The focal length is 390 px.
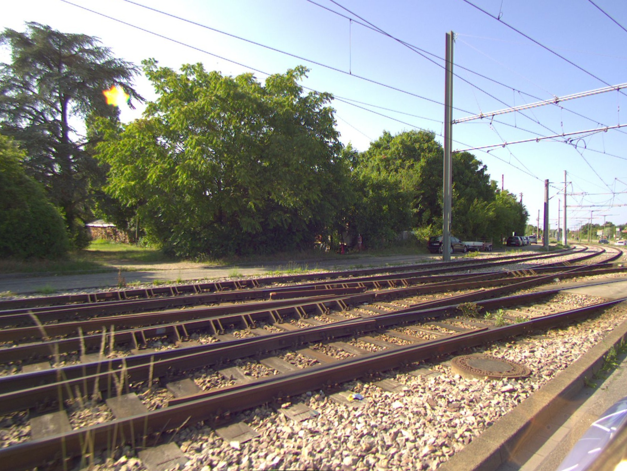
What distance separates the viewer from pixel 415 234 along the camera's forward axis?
3568 centimetres

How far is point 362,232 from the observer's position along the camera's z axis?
3109 cm

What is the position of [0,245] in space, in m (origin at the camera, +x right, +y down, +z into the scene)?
(-10.92, 0.34, 13.00)

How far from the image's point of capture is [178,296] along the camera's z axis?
25.9ft

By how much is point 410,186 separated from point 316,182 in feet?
64.1

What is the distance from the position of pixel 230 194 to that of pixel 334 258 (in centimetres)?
852

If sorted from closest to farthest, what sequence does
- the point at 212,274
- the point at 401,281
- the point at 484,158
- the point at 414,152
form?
1. the point at 401,281
2. the point at 212,274
3. the point at 484,158
4. the point at 414,152

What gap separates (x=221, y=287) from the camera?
1005 cm

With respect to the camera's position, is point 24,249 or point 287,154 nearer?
point 24,249

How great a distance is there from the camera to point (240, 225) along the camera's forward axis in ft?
65.6

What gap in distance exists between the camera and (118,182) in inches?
694

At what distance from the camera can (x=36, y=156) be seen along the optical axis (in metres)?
21.7

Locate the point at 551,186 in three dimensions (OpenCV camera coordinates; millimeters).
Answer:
(24884, -4944, 42155)

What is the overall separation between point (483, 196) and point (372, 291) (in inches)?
1375

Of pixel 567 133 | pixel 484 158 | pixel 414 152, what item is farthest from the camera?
pixel 414 152

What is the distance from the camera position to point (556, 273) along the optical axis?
14.8 meters

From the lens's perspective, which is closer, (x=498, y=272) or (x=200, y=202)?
(x=498, y=272)

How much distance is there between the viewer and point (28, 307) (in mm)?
7217

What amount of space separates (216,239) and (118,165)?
21.6 feet

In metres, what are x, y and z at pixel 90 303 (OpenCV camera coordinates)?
(-4.16, 1.22, 7.04)

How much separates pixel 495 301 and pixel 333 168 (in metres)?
13.2

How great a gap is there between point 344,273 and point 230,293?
5960mm

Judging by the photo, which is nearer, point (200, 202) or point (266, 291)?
point (266, 291)
